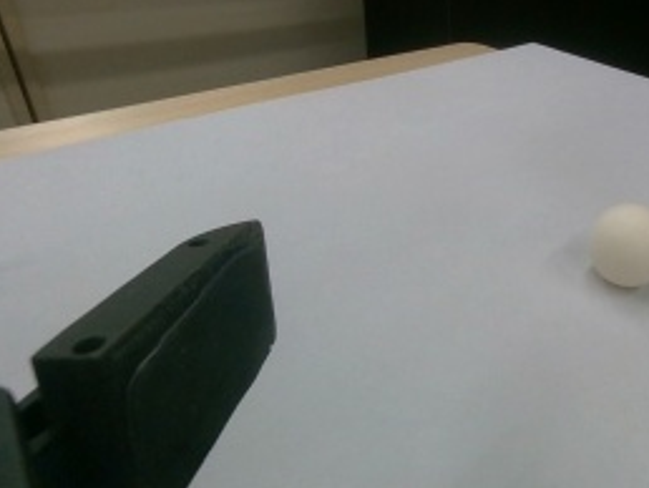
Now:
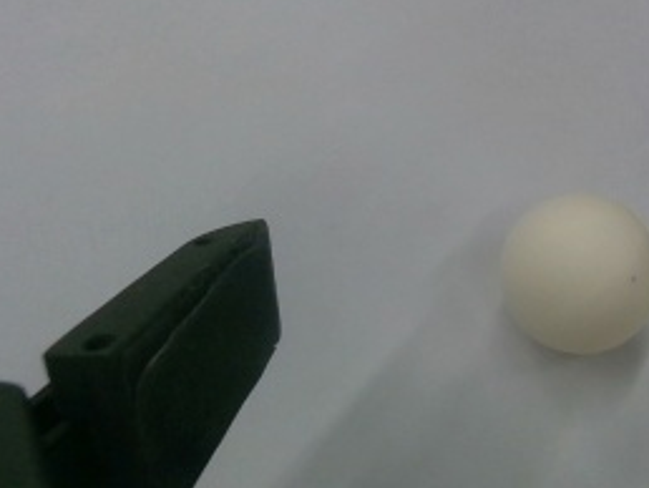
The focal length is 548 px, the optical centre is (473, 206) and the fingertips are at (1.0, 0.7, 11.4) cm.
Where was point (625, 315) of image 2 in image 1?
out of view
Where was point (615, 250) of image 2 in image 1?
[647, 222]
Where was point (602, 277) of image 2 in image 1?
[639, 235]
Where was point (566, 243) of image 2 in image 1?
[621, 220]
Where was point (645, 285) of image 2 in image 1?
out of view
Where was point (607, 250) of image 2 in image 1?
[643, 222]
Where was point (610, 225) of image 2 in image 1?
[644, 212]
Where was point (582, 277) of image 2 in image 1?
[630, 235]
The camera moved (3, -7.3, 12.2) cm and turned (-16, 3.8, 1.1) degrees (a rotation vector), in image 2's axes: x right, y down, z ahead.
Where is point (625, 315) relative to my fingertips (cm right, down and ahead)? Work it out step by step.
Same point in image 1: out of view, so can't triangulate
Depth ≈ 12.4 cm
Right of the camera = (x − centre x) × depth / focal length = (625 − 473) × 12.4 / 548 = 3.4 cm
Down from the camera = (y − centre y) × depth / focal length = (315 − 206) × 12.4 / 548 = 2.5 cm
Offset = (right, down, depth) − fingertips = (3.4, 2.5, 12.4) − (1.0, 0.7, 11.4) = (2.4, 1.8, 1.0) cm
If I closed now, would that point be between the fingertips? no
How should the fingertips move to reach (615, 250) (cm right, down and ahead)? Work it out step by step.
Same point in image 1: (647, 222)
Lens distortion: small
Without the rotation = (647, 222) rotated by (16, -3.8, -1.1) degrees = (611, 64)
Disparity in y = 64 − 250 = -186 px
Pixels from centre = 64 − 206 = -142 px
Depth = (focal length × move down − pixels from centre × move ahead) / disparity = (548 × (-7.3) − (-142) × 12.2) / (-186) = (-4000.4 − (-1732.4)) / (-186) = -2268 / (-186) = 12.2 cm
Right of the camera = (x − centre x) × depth / focal length = (615 − 473) × 12.2 / 548 = 3.2 cm
Down from the camera = (y − centre y) × depth / focal length = (250 − 206) × 12.2 / 548 = 1.0 cm
Offset = (right, down, depth) − fingertips = (3.2, 1.0, 12.2) − (1.0, 0.7, 11.4) = (2.2, 0.3, 0.8) cm
If I closed now, would that point be between the fingertips? maybe
